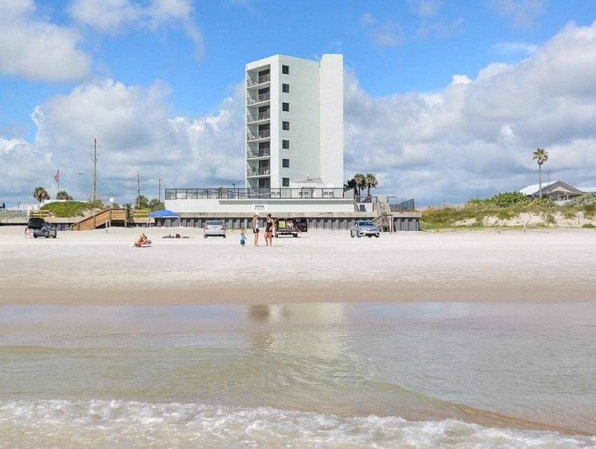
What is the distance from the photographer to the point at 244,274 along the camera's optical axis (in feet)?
55.6

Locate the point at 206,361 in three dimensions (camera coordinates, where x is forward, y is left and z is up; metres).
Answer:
(7.73, 1.25, -1.88)

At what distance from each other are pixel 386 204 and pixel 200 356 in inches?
2219

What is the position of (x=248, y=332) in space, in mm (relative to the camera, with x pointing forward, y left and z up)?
(9648, 855, -1852)

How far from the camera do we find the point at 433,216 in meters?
71.7

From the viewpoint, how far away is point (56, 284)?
15352mm

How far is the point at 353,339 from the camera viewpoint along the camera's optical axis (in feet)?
29.6

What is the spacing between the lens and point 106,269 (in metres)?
18.2

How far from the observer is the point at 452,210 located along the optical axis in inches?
2827

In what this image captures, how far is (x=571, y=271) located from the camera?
17.6m

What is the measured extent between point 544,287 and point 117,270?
12573 mm

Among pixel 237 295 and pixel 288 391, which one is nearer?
pixel 288 391

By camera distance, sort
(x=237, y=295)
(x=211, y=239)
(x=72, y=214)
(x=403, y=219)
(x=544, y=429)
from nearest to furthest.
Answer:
(x=544, y=429) → (x=237, y=295) → (x=211, y=239) → (x=403, y=219) → (x=72, y=214)

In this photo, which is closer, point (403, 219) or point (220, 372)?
point (220, 372)

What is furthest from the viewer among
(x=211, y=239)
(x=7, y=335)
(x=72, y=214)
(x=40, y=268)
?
(x=72, y=214)

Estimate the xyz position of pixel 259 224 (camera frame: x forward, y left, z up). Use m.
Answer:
(58.59, 4.05, -0.03)

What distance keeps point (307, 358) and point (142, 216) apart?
2292 inches

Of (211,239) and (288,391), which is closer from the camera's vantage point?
(288,391)

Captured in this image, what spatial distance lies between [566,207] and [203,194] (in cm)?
4374

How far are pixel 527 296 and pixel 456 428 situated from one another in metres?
9.07

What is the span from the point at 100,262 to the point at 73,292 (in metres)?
5.74

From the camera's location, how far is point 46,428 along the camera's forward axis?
534 cm

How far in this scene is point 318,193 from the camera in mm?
65750
